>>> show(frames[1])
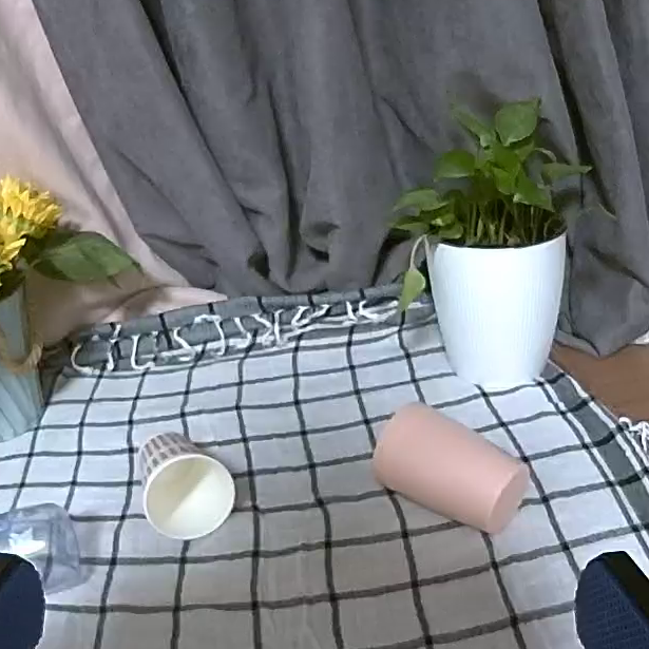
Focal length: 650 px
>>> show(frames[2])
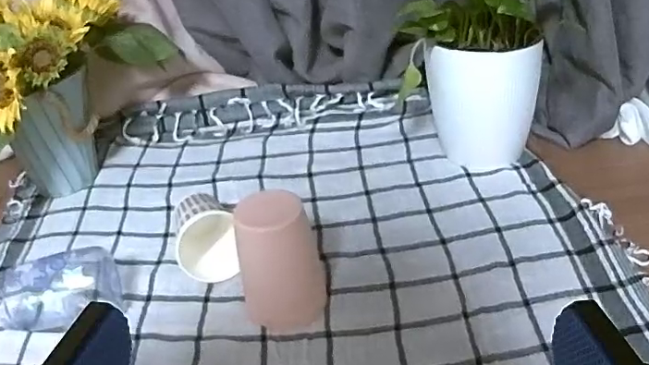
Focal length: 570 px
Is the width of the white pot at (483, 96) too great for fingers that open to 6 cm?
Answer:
yes
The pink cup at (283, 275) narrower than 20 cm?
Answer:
yes
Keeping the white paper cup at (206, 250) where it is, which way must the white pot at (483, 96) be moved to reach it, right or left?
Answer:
left
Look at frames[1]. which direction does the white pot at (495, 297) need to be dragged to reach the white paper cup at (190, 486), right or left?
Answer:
left
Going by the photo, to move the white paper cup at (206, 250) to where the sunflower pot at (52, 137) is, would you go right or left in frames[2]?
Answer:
left
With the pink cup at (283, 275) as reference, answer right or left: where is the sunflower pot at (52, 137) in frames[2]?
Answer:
left
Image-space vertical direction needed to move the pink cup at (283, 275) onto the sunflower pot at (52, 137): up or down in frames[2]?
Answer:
up
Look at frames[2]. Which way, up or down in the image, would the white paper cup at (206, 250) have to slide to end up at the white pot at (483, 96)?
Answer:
up
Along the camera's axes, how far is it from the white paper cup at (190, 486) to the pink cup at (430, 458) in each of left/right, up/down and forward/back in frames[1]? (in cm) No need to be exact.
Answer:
right by 18 cm, then up by 3 cm, then back by 3 cm
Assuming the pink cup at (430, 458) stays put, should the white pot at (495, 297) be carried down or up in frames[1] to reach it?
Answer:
down
